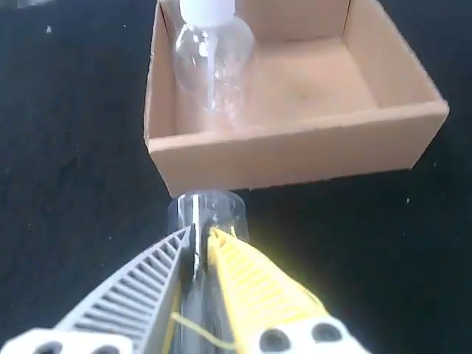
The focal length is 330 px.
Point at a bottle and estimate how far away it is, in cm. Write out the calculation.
Location: (215, 43)
Opposite edges: (173, 64), (251, 64)
Apparent span = 251 − 173 = 78 px
Real span ≈ 3.9 cm
Distance from the camera = focal length × real span / apparent span = 330 × 3.9 / 78 = 16.5 cm
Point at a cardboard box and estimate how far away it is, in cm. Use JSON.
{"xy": [349, 103], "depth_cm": 24.2}
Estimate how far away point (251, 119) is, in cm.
24.5
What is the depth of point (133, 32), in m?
0.326
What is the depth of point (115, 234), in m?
0.205
